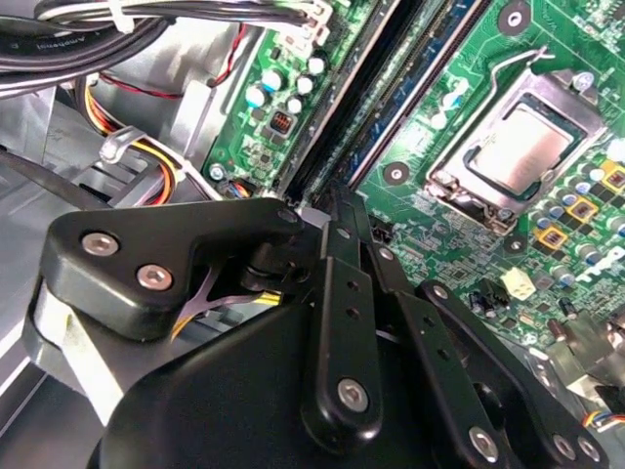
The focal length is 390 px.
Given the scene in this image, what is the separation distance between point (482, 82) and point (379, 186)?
6.1 centimetres

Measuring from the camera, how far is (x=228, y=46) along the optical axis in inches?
6.62

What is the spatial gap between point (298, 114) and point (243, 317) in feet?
0.48

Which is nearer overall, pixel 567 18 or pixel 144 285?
pixel 144 285

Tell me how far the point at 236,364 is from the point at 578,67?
0.560 ft

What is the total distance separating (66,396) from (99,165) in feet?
0.36

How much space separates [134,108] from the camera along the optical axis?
18.8cm

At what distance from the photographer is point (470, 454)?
0.206 feet

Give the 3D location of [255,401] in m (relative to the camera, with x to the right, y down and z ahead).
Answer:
(-0.009, 0.028, 0.064)

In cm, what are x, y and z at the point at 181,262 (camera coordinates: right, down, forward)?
(-2.7, 0.6, 8.0)

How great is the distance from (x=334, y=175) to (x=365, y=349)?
0.12m

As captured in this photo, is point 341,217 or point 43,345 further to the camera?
point 341,217

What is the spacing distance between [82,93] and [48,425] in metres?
0.14

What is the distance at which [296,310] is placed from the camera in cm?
8.9

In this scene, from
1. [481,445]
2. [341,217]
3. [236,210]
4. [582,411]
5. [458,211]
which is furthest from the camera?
[582,411]

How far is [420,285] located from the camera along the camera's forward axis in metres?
0.12

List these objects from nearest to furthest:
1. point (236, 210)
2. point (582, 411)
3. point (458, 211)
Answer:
1. point (236, 210)
2. point (458, 211)
3. point (582, 411)

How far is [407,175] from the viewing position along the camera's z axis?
181 mm

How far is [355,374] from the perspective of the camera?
0.227 feet

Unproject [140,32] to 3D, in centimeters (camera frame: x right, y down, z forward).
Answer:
(-5.1, -6.0, 11.5)

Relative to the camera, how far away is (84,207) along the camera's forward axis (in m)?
0.12

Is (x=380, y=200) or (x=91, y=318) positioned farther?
(x=380, y=200)

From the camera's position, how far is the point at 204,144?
18.8cm
